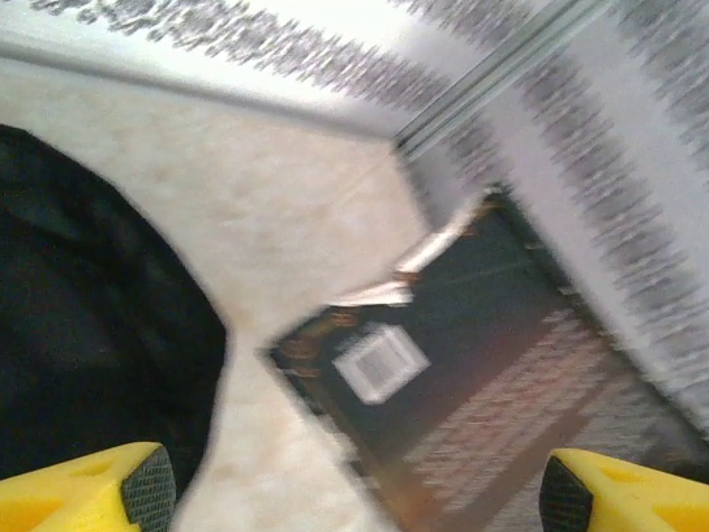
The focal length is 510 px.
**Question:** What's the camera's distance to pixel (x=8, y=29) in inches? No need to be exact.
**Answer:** approximately 16 inches

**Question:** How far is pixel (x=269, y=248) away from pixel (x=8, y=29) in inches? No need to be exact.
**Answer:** approximately 11 inches

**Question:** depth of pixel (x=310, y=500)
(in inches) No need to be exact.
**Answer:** approximately 16 inches

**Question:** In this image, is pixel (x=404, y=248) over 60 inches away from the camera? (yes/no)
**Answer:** no

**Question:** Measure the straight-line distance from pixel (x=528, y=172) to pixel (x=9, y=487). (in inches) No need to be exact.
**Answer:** approximately 28 inches

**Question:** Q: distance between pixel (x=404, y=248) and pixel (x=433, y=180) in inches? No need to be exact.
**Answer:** approximately 7 inches

